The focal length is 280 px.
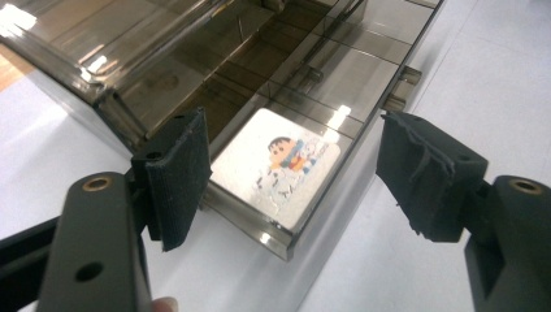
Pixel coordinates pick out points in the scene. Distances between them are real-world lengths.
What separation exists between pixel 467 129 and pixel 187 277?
8.74 inches

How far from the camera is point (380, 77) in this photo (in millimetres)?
238

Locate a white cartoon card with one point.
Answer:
(276,169)

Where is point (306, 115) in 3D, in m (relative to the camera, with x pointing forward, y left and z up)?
(0.221, -0.024, 0.032)

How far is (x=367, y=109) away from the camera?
0.728ft

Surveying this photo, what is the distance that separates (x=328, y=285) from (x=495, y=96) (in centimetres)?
20.2

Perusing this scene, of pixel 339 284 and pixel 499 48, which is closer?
pixel 339 284

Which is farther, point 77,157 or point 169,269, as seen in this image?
point 77,157

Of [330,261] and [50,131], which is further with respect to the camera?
[50,131]

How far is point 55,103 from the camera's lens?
9.23 inches

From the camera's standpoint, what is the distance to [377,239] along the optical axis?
0.17m

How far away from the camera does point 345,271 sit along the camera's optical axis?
0.17m

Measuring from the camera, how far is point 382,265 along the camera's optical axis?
16.8cm

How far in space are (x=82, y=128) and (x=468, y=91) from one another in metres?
0.31

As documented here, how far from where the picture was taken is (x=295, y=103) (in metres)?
0.23

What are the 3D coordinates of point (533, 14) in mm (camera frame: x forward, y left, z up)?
(274, -251, 138)

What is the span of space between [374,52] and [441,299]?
19.7cm

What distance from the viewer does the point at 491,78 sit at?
0.23 metres
